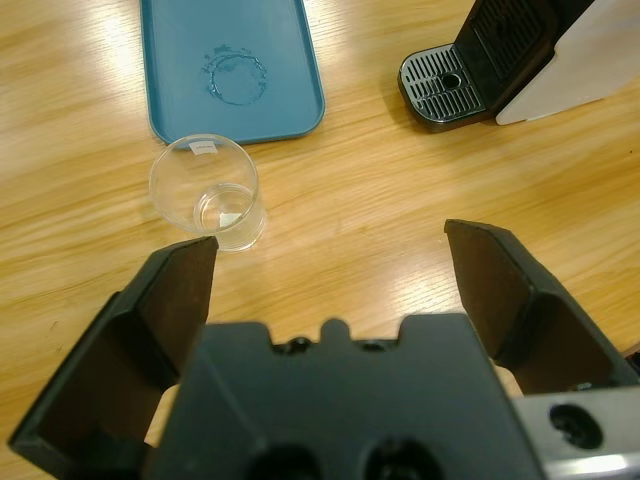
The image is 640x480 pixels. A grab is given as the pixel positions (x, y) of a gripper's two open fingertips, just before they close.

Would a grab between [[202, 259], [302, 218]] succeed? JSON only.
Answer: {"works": false, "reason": "slips"}

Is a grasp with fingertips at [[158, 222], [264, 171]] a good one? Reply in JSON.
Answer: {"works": true}

